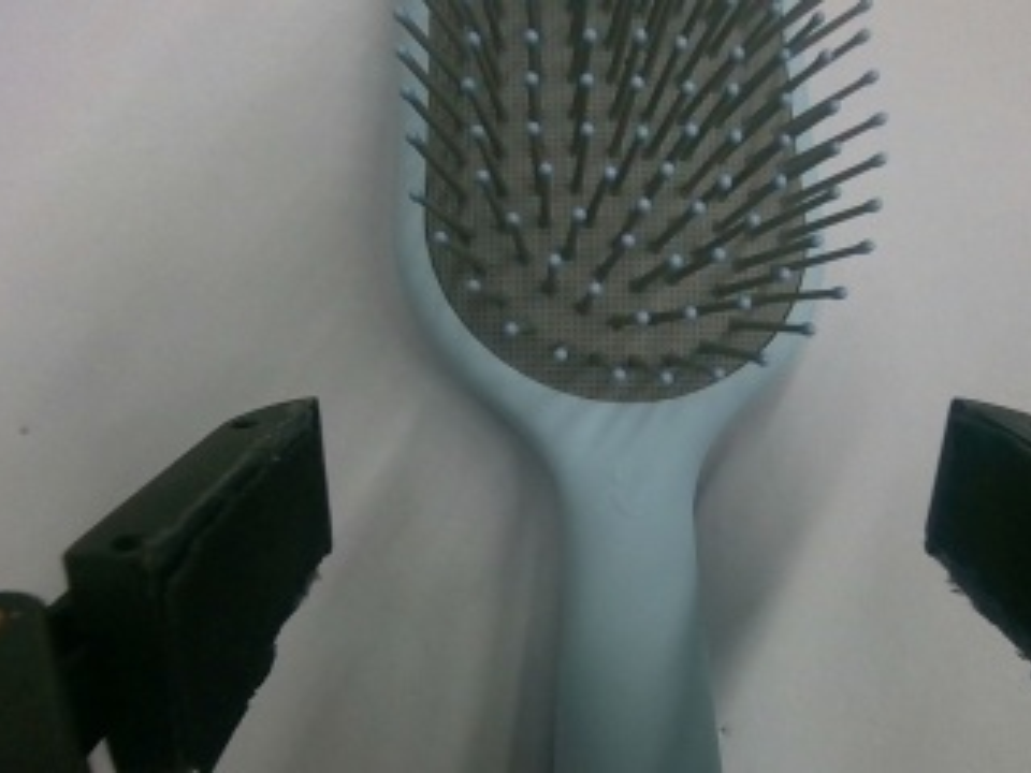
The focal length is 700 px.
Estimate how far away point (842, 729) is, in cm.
12.0
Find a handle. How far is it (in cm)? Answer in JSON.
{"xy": [636, 700], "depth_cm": 10.0}
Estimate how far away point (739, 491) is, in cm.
12.5
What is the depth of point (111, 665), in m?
0.058
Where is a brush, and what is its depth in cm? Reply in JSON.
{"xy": [626, 169], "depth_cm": 9.3}
